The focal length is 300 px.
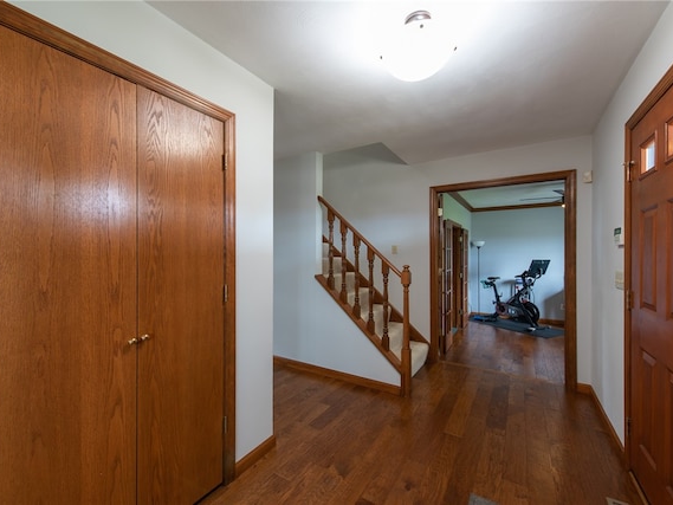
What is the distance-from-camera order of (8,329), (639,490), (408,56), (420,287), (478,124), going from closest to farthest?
1. (8,329)
2. (408,56)
3. (639,490)
4. (478,124)
5. (420,287)

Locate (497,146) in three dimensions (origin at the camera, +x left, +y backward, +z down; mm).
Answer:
(-1626, -3115, -1082)

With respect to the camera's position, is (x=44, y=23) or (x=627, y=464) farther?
(x=627, y=464)

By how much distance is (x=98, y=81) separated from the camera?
1.13 m

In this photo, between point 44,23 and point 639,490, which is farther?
point 639,490

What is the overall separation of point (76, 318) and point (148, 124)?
33.6 inches

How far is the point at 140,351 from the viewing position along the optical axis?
128 centimetres

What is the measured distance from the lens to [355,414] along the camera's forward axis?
246cm

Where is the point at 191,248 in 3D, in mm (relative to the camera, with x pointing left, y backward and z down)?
(732, -1477, -18)

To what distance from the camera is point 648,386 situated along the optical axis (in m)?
1.60

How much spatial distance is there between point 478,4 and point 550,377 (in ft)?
11.4

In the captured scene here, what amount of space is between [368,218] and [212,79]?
2767 mm

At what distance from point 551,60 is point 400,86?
83 cm

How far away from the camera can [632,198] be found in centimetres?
182

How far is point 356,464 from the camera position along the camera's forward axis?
6.14ft

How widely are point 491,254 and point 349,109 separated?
5.61 meters

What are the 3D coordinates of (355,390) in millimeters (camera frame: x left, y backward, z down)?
(-175, -2886, 1326)

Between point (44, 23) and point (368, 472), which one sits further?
point (368, 472)

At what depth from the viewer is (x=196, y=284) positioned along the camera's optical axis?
1.51 metres

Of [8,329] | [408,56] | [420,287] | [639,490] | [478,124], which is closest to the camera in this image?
[8,329]

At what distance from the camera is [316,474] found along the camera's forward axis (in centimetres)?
177

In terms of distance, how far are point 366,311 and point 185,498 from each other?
90.0 inches

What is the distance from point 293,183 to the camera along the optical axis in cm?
345
